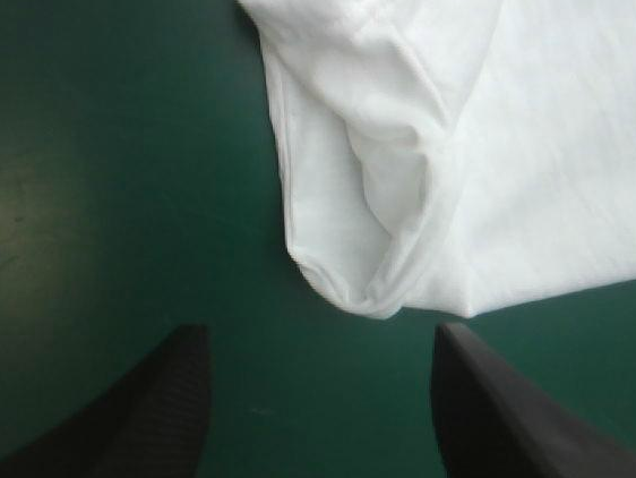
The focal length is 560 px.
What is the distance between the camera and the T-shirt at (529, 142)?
21.4 centimeters, roughly.
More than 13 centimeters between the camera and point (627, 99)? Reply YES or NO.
YES
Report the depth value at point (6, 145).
Approximately 19.6 centimeters.
